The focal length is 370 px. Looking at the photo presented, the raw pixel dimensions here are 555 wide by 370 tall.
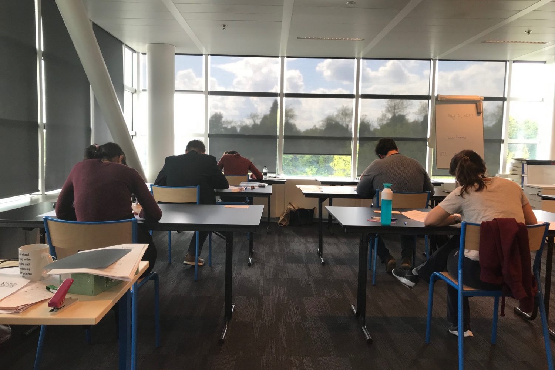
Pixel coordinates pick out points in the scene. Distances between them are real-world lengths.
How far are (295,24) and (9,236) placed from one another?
151 inches

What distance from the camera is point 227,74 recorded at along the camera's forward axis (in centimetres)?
638

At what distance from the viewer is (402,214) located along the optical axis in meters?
2.59

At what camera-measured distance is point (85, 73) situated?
14.5 ft

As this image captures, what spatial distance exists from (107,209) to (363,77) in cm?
541

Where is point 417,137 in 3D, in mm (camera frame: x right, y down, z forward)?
(2483, -834, 6496)

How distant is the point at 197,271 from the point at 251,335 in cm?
111

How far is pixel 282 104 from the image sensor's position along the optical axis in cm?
645

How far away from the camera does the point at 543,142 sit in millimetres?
6406

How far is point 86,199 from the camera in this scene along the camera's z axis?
2010 mm

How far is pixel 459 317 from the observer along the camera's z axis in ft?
6.32

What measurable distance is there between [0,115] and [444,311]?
12.4 ft

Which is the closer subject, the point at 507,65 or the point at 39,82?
the point at 39,82

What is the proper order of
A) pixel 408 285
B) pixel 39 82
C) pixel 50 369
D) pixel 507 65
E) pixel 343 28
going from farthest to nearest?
1. pixel 507 65
2. pixel 343 28
3. pixel 39 82
4. pixel 408 285
5. pixel 50 369

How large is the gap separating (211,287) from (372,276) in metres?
1.50

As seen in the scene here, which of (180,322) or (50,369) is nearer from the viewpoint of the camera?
(50,369)

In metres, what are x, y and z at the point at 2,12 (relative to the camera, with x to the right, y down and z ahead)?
(-2.20, -1.38, 2.94)

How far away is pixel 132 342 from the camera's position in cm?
187

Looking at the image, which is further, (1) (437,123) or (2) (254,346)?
(1) (437,123)

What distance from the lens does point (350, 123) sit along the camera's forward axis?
652 cm

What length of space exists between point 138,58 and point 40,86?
300 cm

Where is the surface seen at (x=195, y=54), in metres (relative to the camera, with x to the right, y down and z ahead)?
(-1.41, -2.25, 6.32)

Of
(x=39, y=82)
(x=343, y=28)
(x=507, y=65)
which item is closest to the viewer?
(x=39, y=82)
